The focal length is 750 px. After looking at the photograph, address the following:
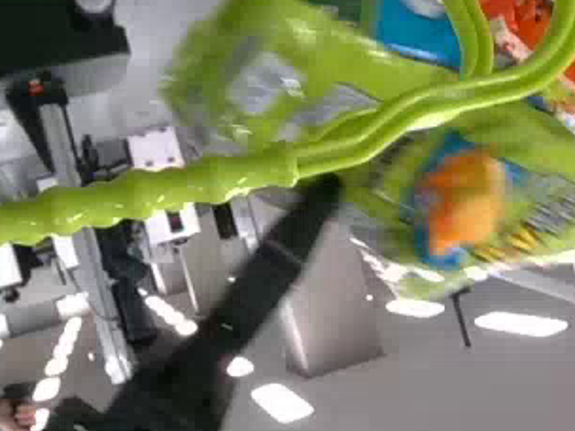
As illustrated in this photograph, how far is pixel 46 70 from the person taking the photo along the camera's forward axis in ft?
8.897

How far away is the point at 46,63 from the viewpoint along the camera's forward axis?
266.6cm

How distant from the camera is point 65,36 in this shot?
8.829 ft

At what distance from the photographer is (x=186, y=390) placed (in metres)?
0.375

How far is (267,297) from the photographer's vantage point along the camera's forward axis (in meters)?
0.368

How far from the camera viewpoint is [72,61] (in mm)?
2684

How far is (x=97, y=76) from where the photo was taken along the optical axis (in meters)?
2.948

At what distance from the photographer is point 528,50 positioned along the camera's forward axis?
610 millimetres

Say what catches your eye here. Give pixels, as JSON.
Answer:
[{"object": "basket handle", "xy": [212, 178]}]
